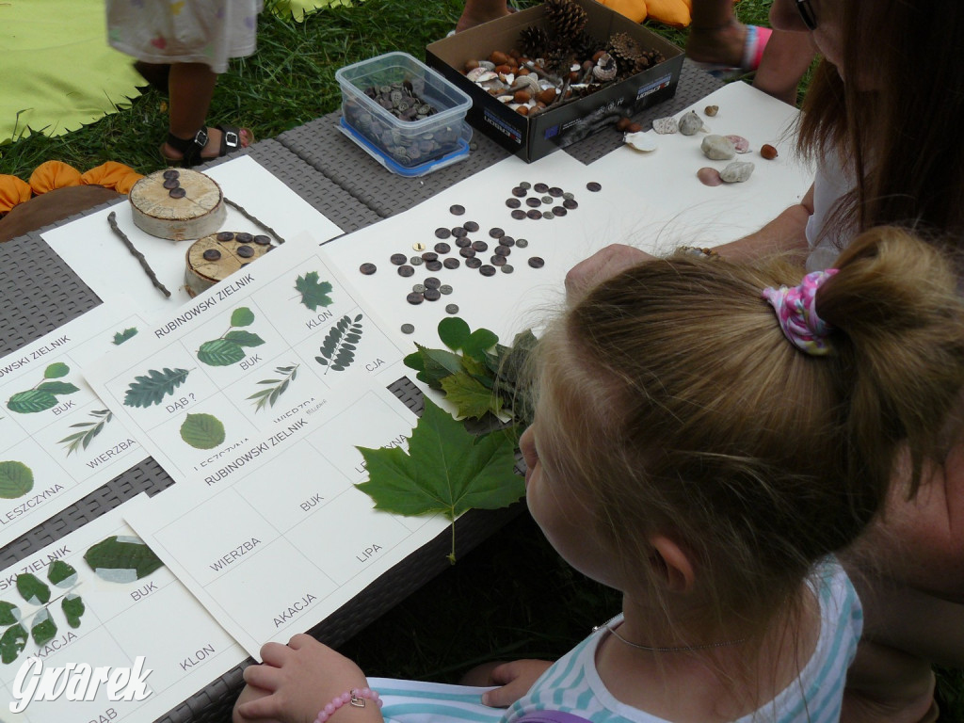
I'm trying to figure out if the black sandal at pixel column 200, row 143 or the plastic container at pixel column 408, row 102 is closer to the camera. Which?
the plastic container

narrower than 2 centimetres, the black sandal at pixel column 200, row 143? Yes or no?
no

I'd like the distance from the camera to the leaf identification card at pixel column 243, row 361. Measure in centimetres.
130 centimetres

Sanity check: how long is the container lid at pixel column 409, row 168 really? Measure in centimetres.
16 centimetres

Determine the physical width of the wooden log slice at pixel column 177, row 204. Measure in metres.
0.11 metres

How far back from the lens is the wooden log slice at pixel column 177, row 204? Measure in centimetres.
140 centimetres

